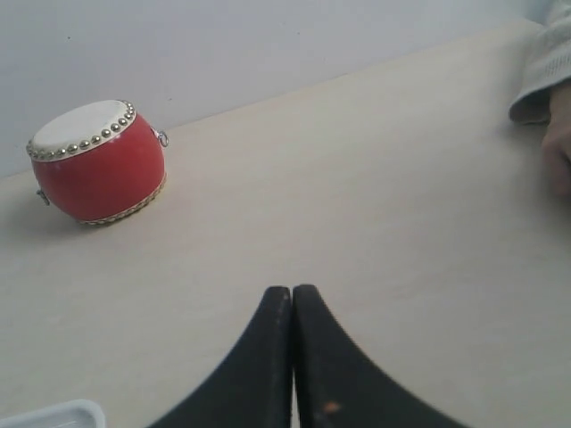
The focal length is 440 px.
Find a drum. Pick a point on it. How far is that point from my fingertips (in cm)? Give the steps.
Where the fingertips would meet: pixel (290, 319), depth ≈ 12.0 cm
Drum: pixel (98, 160), depth ≈ 45.2 cm
Ahead = object depth − fingertip depth = 45.2 − 12.0 = 33.2 cm
Right of the fingertips ≈ -19.1 cm
Down from the fingertips ≈ -6.9 cm
Distance = √(ahead² + right² + down²) = √(33.2² + (-19.1)² + (-6.9)²) = 38.9 cm
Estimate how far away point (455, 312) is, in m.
0.301
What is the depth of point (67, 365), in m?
0.347
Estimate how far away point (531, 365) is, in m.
0.262
